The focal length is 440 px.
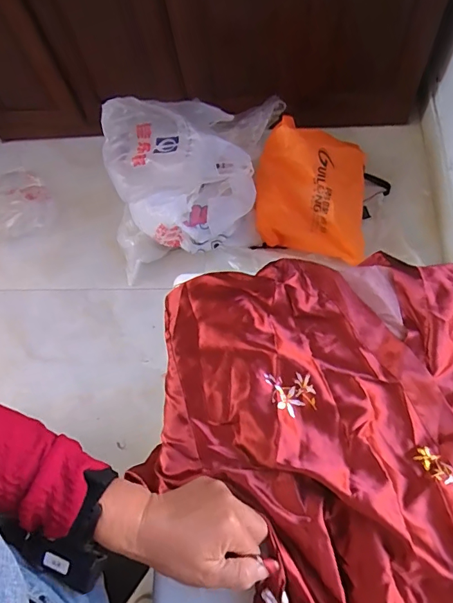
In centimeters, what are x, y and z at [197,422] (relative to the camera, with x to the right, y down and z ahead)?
(-3.2, 13.3, 48.3)

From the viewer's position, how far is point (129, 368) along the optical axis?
1.383 m

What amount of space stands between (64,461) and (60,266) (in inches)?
50.85

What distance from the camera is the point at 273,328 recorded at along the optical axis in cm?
50.9

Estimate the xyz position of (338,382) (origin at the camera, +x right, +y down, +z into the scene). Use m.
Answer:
(0.121, 0.087, 0.477)

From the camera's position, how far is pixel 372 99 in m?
1.625

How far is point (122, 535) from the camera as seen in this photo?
37.1 cm

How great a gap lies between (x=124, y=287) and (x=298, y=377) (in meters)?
1.056

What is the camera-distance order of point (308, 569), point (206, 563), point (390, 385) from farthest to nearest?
point (390, 385) > point (308, 569) > point (206, 563)

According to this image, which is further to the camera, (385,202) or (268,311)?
(385,202)

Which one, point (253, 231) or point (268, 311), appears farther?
point (253, 231)

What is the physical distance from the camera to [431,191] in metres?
1.496

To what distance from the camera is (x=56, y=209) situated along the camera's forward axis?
1528 mm

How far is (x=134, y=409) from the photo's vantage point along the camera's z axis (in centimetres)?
136.2

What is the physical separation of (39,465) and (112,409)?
102.5 centimetres

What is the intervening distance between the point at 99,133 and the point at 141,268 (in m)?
0.558

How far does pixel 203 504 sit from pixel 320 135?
122.4 centimetres

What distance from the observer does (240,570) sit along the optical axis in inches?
14.31

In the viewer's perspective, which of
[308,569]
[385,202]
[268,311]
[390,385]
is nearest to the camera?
[308,569]

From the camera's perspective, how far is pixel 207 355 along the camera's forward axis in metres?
0.506

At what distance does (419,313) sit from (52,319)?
1196 millimetres

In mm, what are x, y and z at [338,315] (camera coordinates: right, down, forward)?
(129, 17, 509)
